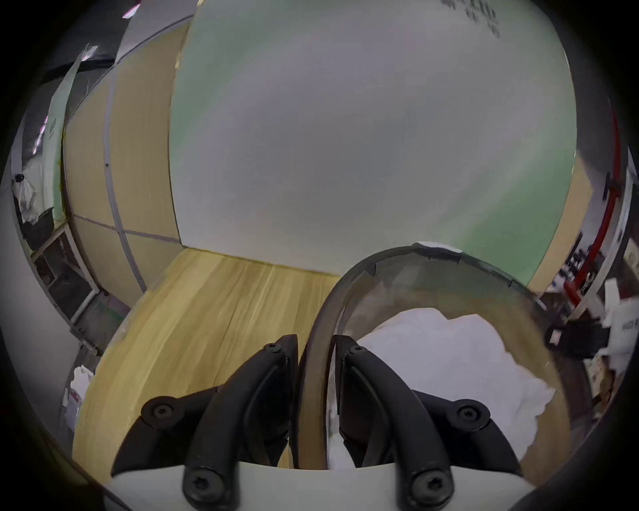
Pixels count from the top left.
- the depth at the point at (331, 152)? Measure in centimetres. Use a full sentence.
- The range from the camera to the point at (331, 152) is 30.5 cm.
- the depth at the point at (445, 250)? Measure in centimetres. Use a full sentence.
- The range from the camera to the point at (445, 250) is 21.6 cm.
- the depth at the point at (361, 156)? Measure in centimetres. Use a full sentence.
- The range from the camera to the point at (361, 156) is 30.2 cm.
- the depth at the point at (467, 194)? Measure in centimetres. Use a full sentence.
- The range from the camera to the point at (467, 194) is 30.3 cm.
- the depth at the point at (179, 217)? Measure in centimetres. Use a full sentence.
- The range from the camera to the point at (179, 217) is 40.8 cm.
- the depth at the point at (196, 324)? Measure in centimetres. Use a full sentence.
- The range from the camera to the point at (196, 324) is 28.0 cm.
